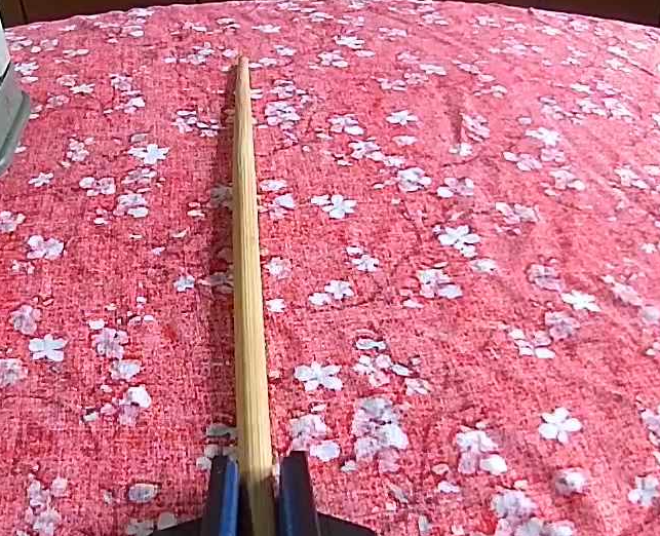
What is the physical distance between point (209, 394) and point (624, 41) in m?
0.303

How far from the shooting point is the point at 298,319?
0.531 ft

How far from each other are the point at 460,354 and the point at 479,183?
0.073 meters

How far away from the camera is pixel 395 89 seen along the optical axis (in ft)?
0.813

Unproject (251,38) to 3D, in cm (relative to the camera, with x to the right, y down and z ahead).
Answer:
(-3.4, -10.5, 27.6)

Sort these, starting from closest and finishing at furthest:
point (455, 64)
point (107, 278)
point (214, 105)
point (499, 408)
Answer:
1. point (499, 408)
2. point (107, 278)
3. point (214, 105)
4. point (455, 64)

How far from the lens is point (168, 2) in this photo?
1.255 m

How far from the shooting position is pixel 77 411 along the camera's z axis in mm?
138

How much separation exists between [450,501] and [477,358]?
0.131 ft

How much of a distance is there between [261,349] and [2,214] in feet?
0.349

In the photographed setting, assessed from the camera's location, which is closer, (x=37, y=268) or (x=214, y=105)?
(x=37, y=268)

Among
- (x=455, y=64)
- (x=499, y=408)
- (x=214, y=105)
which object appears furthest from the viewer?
(x=455, y=64)

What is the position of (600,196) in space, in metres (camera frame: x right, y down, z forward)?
(0.095, -0.026, 0.208)

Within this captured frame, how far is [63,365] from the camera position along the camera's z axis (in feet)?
0.485

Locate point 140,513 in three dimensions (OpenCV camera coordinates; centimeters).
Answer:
(-3.9, 5.1, 12.2)

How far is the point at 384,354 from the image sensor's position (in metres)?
0.155

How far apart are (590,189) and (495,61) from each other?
0.306ft

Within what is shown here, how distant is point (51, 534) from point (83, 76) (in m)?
0.200

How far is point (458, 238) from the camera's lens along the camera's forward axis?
187 millimetres

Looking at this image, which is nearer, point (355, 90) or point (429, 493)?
point (429, 493)

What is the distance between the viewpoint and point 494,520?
0.411 ft

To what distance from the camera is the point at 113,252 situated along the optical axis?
177mm

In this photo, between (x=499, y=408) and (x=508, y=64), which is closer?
(x=499, y=408)
